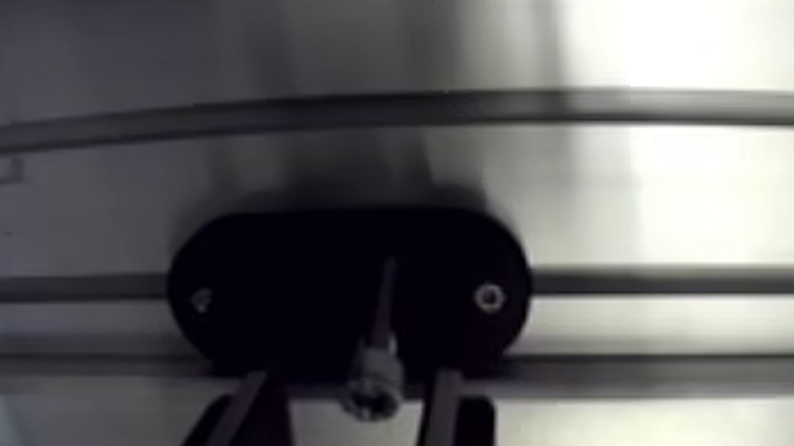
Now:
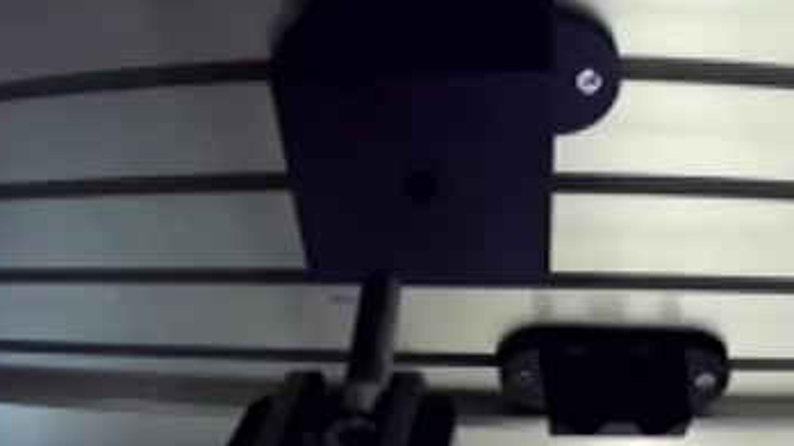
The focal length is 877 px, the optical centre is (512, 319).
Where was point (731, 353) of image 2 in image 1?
[542, 258]
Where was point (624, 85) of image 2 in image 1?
out of view
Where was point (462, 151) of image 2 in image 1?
out of view
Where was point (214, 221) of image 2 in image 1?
out of view
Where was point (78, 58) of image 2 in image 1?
out of view
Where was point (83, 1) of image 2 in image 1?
out of view
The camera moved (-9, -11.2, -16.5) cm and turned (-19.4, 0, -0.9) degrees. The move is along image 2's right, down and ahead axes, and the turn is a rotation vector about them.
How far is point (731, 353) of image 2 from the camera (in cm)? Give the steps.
Match in image 1: (542, 258)
Lens distortion: small
With the camera's turn undone = (542, 258) rotated by (19.4, 0, 0.9) degrees = (548, -60)
Shift in y = -60 - 353 = -413 px
Pixels from centre = -60 - 319 = -379 px
Depth = (focal length * move down - pixels from centre * move ahead) / shift = (877 * (-11.2) - (-379) * (-16.5)) / (-413) = (-9822.4 - 6253.5) / (-413) = -16075.9 / (-413) = 38.9 cm
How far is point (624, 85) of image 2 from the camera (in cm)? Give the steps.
Match in image 1: out of view, so can't triangulate
Estimated depth ≈ 29.2 cm
